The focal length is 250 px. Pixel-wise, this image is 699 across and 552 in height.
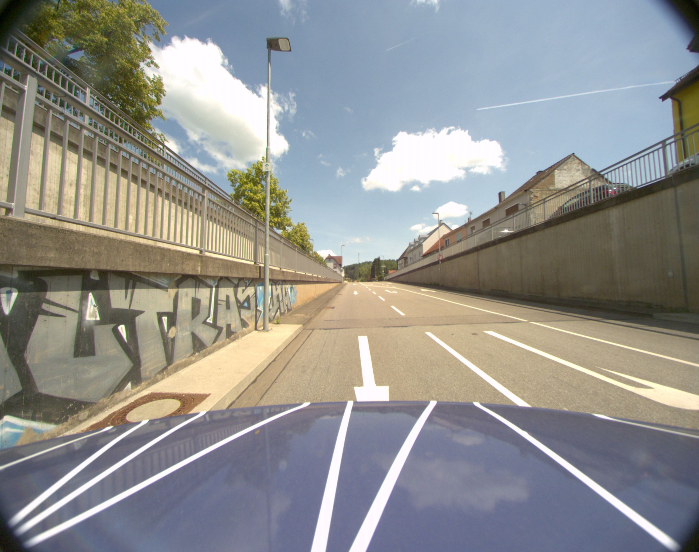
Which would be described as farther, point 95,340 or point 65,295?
point 95,340

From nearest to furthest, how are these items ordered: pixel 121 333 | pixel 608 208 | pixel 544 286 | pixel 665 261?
1. pixel 121 333
2. pixel 665 261
3. pixel 608 208
4. pixel 544 286

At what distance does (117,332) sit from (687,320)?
1282 centimetres

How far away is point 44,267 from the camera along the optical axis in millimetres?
2037

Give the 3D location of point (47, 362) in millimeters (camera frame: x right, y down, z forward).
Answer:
(-2630, 729, 2126)

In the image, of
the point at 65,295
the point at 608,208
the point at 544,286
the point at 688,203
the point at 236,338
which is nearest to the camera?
the point at 65,295

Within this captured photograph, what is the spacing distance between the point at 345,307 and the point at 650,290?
11.6m

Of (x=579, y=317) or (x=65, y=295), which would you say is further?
(x=579, y=317)

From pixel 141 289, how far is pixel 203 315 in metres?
1.34

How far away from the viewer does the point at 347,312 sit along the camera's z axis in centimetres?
1160

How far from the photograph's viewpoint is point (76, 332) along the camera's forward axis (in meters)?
2.36

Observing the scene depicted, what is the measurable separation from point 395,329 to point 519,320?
448 cm

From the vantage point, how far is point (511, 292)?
50.8 feet

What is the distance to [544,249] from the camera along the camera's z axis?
42.0ft

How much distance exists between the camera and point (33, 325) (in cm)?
204

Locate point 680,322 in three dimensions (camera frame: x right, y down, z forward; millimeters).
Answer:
(9037, 1203, 6736)

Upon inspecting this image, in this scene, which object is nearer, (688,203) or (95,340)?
(95,340)

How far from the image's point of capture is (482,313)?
395 inches

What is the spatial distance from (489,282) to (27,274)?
20513 mm

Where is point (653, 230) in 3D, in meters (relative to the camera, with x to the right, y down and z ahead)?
(10.02, -1.60, 8.12)

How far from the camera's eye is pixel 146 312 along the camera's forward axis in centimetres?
314

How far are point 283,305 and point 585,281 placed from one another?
41.8ft

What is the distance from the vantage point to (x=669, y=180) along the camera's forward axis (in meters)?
7.84
